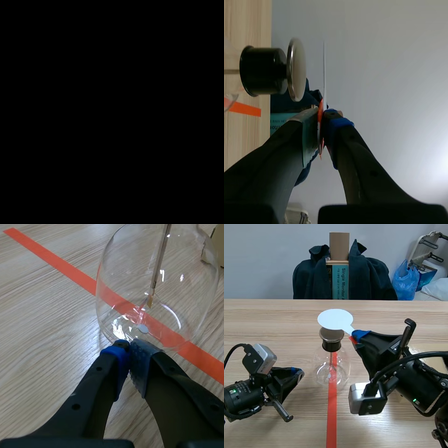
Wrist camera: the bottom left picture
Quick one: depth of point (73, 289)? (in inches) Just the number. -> 9.1
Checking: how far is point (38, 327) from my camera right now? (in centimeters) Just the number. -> 19.5
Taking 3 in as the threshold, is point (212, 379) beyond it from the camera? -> yes
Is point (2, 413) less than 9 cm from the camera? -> no
